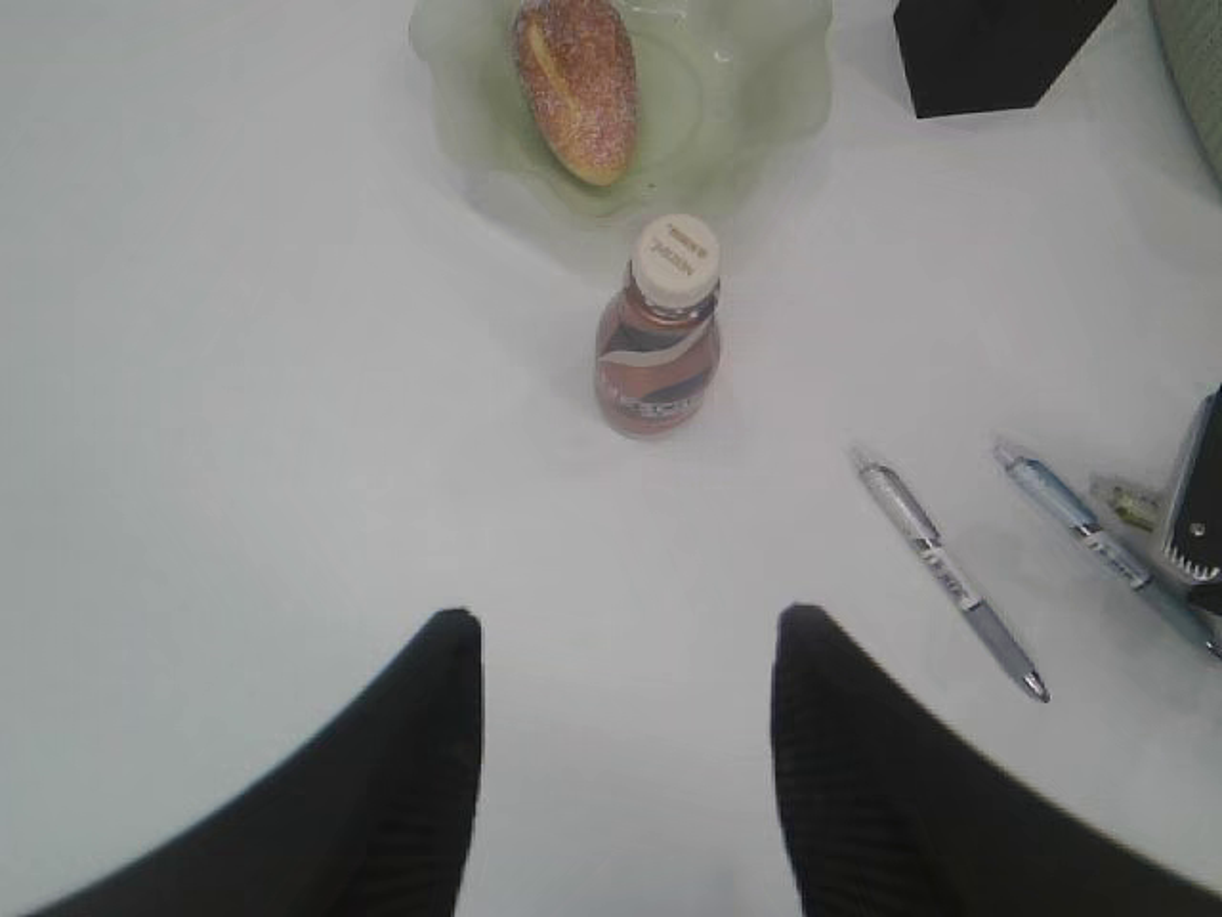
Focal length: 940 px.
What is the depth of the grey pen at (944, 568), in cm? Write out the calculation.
Actual size ≈ 14.0 cm
Opposite edges: (866, 458), (1038, 699)
Size in the image = √((1038 - 866)² + (699 - 458)²) = 296 px
Distance = focal length · actual size / size in the image = 940 · 14.0 / 296 = 44.5 cm
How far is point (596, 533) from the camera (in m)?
0.473
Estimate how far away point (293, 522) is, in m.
0.470
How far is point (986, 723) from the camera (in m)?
0.454
